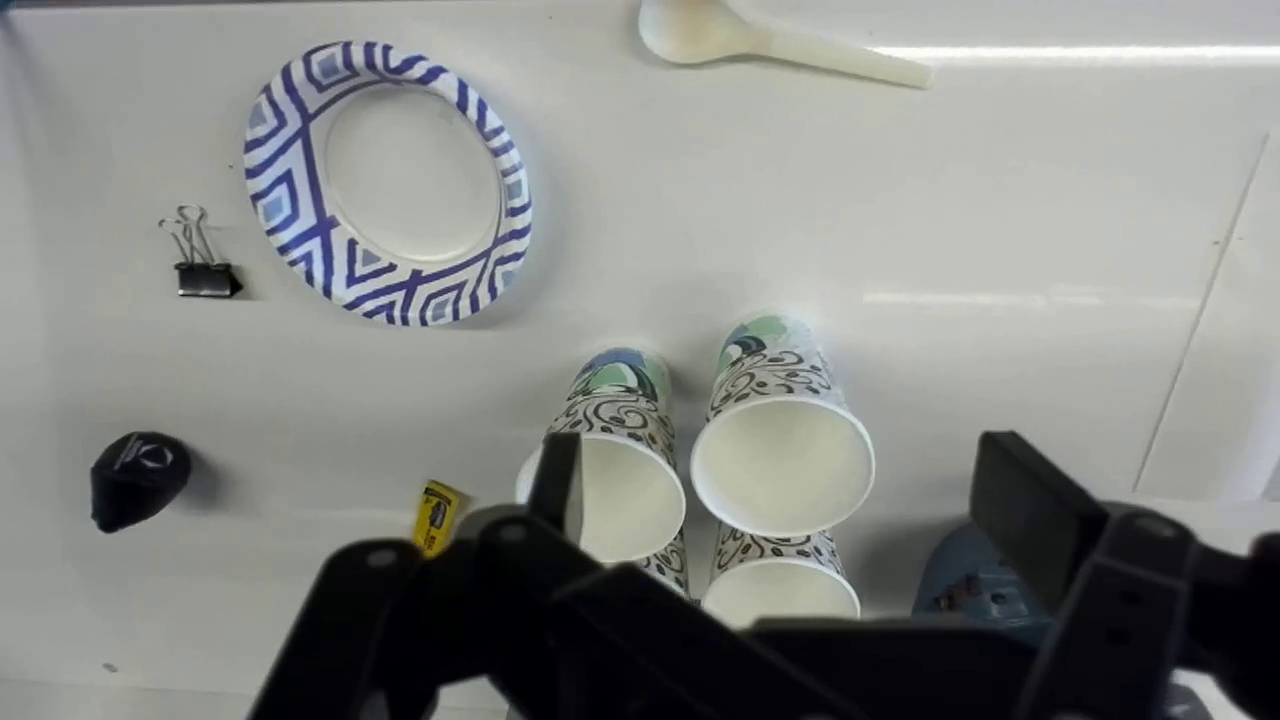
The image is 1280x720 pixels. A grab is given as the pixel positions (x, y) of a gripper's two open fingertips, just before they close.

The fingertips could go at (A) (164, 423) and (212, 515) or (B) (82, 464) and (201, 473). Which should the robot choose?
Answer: B

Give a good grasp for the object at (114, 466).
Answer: [[91, 441], [187, 507]]

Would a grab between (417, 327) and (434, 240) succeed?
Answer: Yes

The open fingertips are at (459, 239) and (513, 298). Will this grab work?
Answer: Yes

